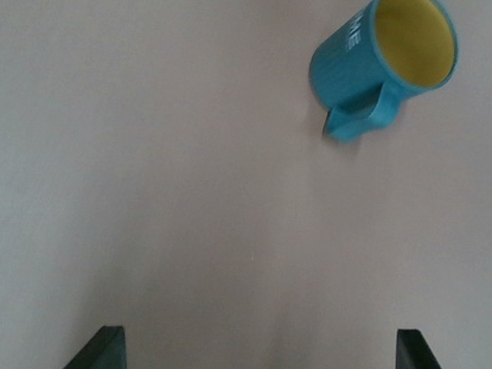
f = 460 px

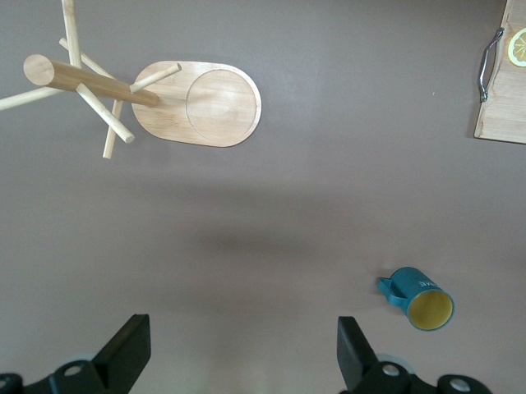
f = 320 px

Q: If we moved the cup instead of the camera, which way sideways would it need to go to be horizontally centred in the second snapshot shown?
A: Left
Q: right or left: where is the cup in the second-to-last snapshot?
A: Right
